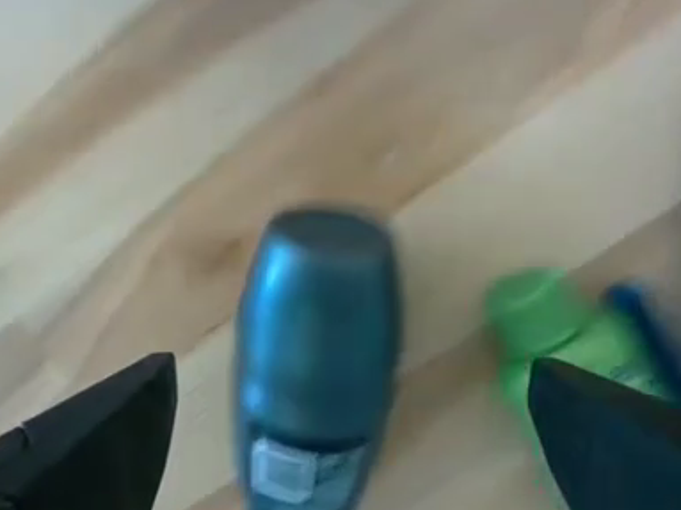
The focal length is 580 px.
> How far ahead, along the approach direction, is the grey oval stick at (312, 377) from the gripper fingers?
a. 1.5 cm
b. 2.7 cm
b.
